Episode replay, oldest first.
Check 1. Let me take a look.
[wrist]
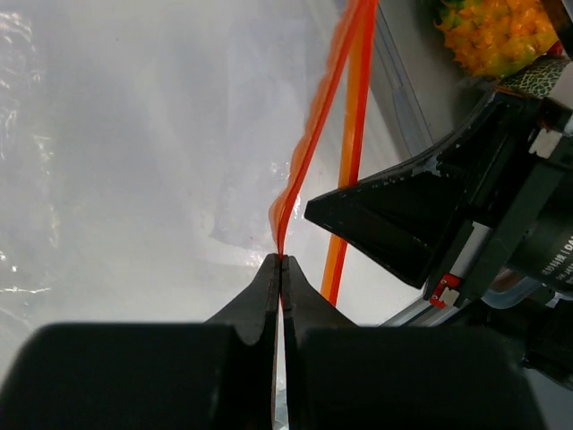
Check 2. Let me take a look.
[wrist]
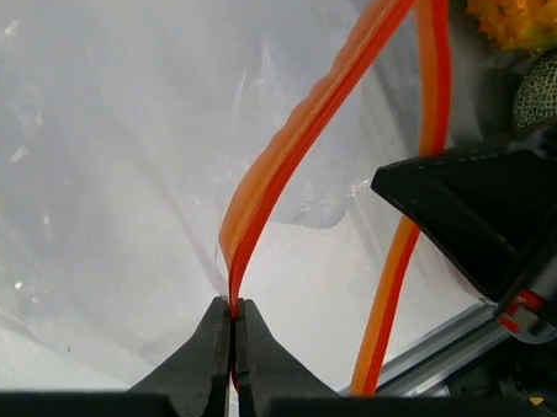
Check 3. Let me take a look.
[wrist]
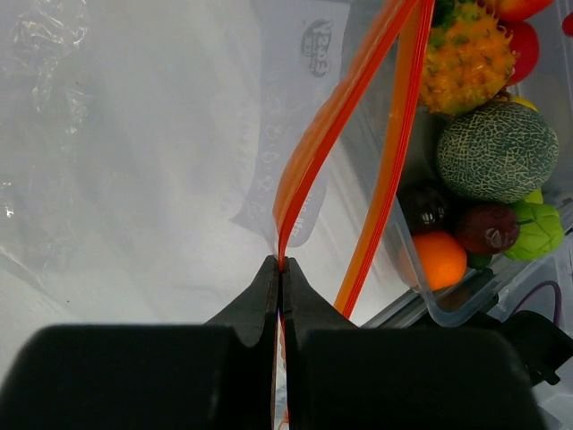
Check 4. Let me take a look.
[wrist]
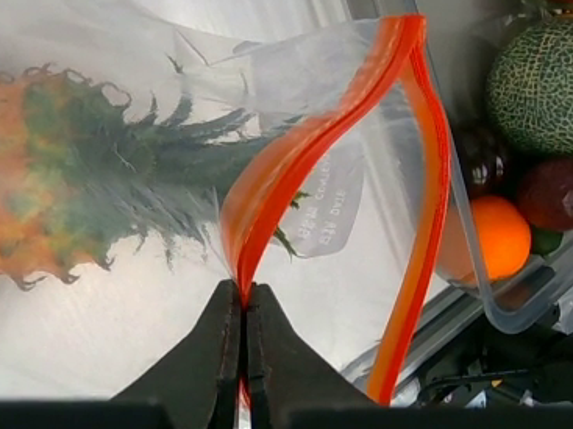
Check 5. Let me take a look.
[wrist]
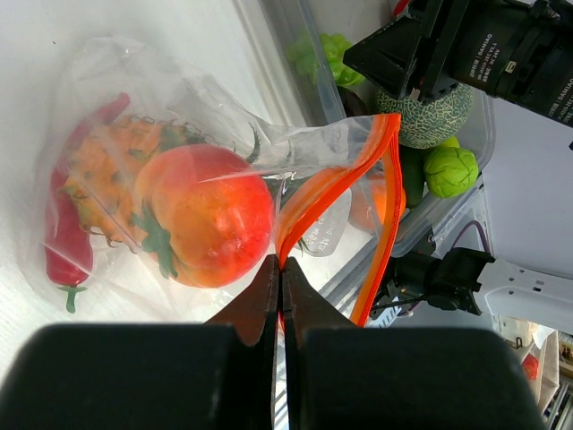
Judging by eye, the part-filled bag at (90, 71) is 28.8 centimeters from the camera.
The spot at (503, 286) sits 44.0 centimeters from the camera.
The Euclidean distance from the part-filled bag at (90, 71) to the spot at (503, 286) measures 50.9 centimeters.
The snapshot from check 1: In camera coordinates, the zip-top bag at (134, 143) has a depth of 30.6 centimeters.
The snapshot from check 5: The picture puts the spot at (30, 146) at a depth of 27.1 centimeters.
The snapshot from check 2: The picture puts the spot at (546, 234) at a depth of 17.4 centimeters.
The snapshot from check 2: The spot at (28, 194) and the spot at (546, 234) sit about 31.5 centimeters from each other.
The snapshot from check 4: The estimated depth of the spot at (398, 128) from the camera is 50.1 centimeters.
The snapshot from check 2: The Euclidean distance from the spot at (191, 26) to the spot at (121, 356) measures 25.9 centimeters.
